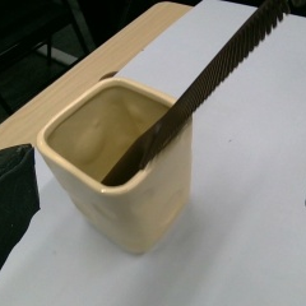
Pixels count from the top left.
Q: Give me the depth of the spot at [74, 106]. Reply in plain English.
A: The spot at [74, 106] sits about 19.4 cm away.
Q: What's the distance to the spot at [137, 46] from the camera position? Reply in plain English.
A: Maybe 46.9 cm.
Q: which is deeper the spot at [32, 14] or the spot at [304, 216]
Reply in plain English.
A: The spot at [32, 14] is further away.
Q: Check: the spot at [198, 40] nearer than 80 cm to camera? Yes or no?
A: yes
